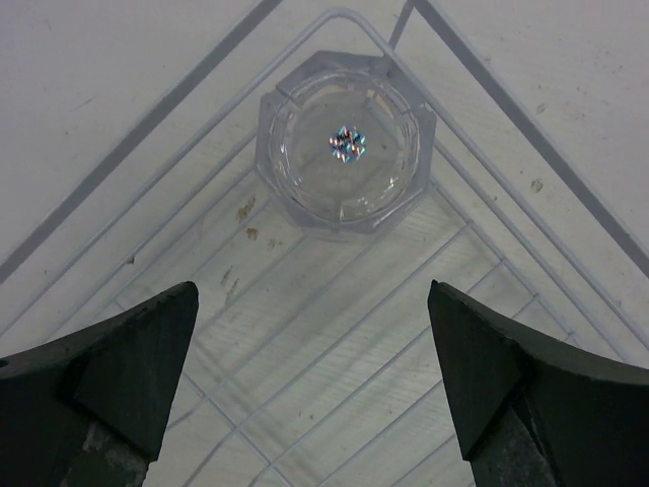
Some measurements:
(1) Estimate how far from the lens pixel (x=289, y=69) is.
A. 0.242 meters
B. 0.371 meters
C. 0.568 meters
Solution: A
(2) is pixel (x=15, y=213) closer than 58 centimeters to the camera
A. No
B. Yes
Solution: B
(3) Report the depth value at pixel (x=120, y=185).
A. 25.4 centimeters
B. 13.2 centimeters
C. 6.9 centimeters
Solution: A
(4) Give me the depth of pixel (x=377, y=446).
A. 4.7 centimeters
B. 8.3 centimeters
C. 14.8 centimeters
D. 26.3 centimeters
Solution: D
